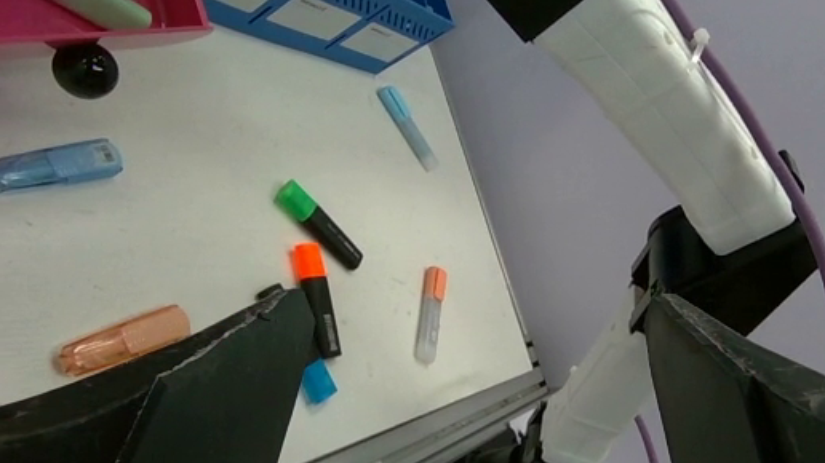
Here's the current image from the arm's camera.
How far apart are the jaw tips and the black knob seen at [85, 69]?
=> I estimate 297 millimetres.
